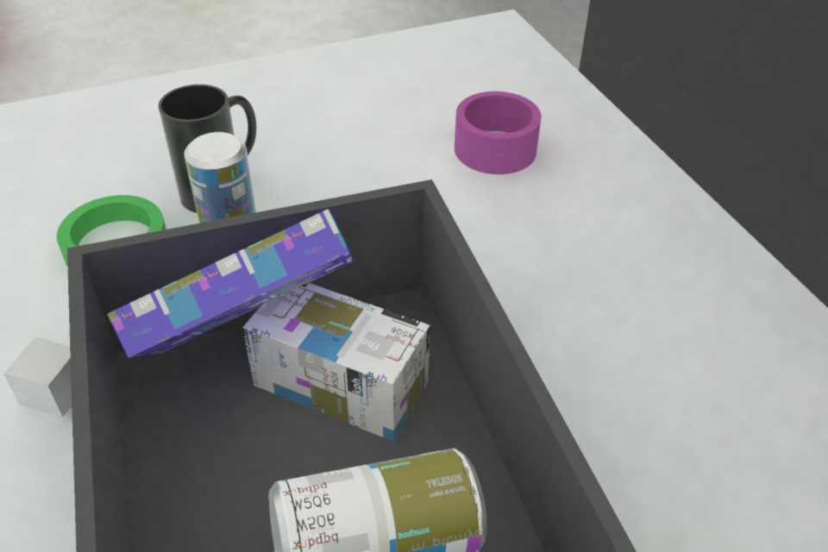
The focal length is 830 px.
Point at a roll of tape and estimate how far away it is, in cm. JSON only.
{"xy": [495, 146], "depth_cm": 89.4}
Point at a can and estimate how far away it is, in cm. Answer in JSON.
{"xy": [383, 507], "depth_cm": 48.2}
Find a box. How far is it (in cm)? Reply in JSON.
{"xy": [231, 286], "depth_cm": 59.3}
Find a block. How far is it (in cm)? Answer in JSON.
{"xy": [42, 377], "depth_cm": 65.6}
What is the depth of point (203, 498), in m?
0.622
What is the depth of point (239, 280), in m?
0.594
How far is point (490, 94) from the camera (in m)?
0.949
